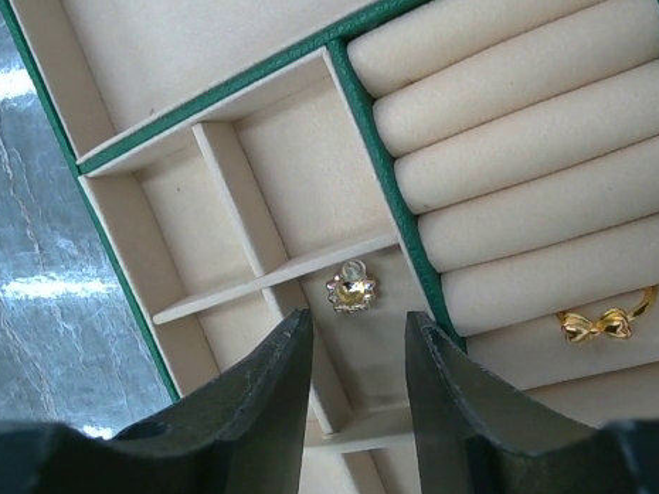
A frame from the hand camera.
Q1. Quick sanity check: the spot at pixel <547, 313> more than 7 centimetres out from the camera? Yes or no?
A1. Yes.

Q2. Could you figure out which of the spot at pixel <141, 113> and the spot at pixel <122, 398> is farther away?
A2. spot at pixel <122, 398>

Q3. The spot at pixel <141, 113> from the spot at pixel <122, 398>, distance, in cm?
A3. 10.5

